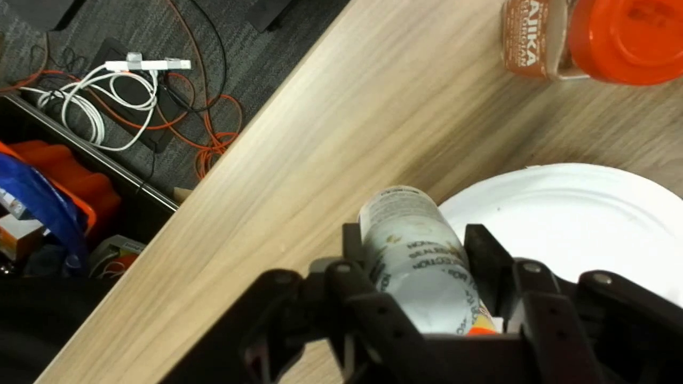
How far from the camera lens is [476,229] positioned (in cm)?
15.8

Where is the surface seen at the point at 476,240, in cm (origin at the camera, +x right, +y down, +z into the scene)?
(5.2, 1.8, 15.4)

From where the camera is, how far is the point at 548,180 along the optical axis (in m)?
0.236

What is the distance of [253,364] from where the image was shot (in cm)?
9.0

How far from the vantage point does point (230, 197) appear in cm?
28.2

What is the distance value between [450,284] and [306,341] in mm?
52

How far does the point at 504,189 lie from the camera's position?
241 mm

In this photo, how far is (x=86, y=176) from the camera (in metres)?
1.259

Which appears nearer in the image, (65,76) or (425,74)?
(425,74)

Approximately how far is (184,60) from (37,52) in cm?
53.7

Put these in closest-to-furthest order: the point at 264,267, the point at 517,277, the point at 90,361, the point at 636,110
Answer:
1. the point at 517,277
2. the point at 636,110
3. the point at 264,267
4. the point at 90,361

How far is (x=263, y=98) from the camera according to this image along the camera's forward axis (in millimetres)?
1295

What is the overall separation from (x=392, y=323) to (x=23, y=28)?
1.742 meters

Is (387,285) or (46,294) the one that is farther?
(46,294)

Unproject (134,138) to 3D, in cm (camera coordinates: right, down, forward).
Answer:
(-74.4, -19.8, 139.4)

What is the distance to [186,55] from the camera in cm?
127.6

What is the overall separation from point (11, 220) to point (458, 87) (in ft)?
4.424

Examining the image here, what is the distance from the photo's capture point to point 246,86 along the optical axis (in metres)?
1.287

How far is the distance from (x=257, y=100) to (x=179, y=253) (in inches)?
42.14

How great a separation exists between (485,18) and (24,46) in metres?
1.665

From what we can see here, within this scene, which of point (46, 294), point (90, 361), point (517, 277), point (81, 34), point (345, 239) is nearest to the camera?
point (517, 277)

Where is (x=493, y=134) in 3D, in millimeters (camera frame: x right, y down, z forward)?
(95, -38, 248)
